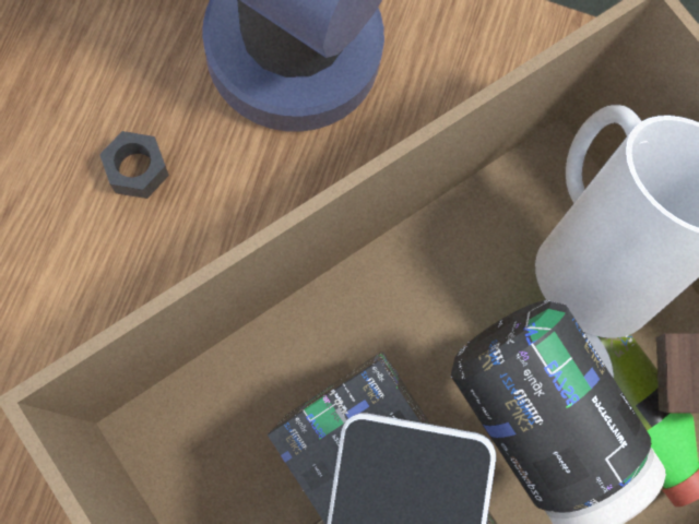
Is the nut at column 127, row 149 out past 40 cm from the camera?
[1] No
[2] Yes
2
Determine the distance from the jar at column 559, row 417 to the mug at column 624, row 227.
[1] 11 cm
[2] 3 cm
[3] 2 cm
[4] 6 cm
1
Is the surface at column 238, row 122 or is the jar at column 559, row 417 the farther one from the camera?
[1] the jar at column 559, row 417
[2] the surface at column 238, row 122
2
